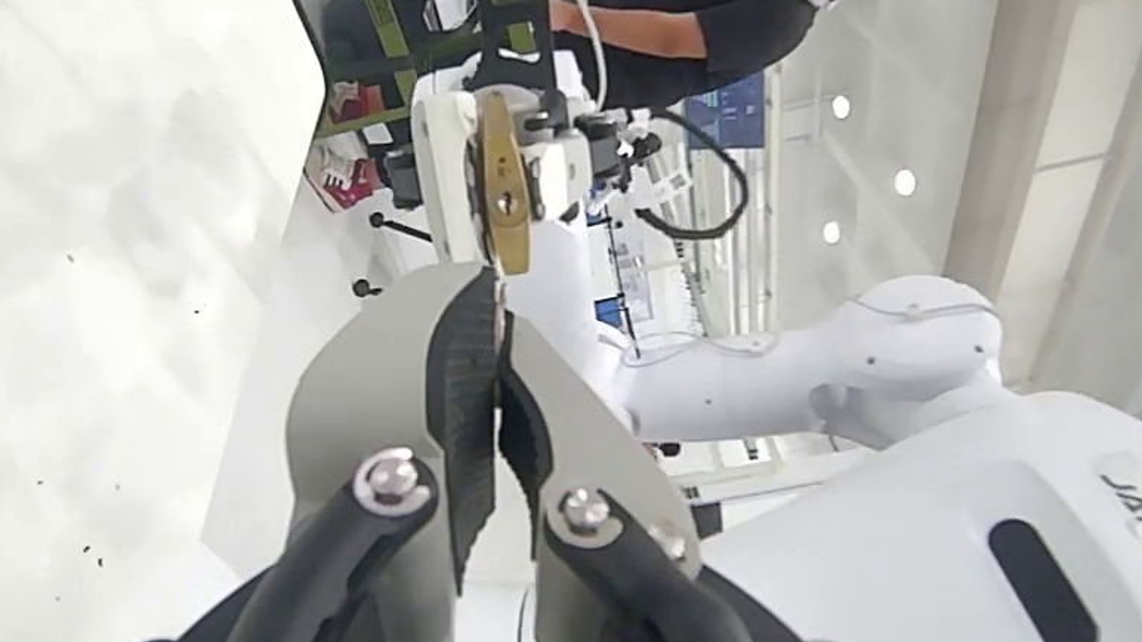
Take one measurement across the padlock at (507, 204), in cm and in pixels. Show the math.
Real size ~ 5.5 cm
Opposite edges: (496, 91), (514, 274)
Size in pixels = sqrt((514 - 496)**2 + (274 - 91)**2) = 184 px
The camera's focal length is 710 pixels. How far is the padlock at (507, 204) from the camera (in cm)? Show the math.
Distance = focal length * real size / size in pixels = 710 * 5.5 / 184 = 21.2 cm
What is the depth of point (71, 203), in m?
0.315
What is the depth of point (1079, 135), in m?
3.524
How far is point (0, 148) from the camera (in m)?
0.279
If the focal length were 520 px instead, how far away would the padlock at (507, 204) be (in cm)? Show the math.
Distance = focal length * real size / size in pixels = 520 * 5.5 / 184 = 15.5 cm
